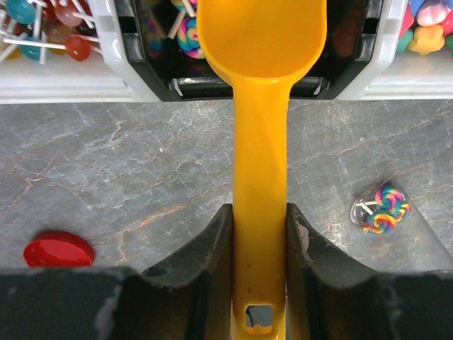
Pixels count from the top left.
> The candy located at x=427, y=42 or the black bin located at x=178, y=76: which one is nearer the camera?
the black bin
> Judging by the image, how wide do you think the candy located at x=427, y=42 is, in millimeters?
22 millimeters
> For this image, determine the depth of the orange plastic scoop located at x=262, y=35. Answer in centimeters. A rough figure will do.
12 centimeters
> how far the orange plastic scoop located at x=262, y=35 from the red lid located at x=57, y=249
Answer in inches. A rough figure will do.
12 inches
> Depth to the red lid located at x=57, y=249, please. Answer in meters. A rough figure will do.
0.31 meters
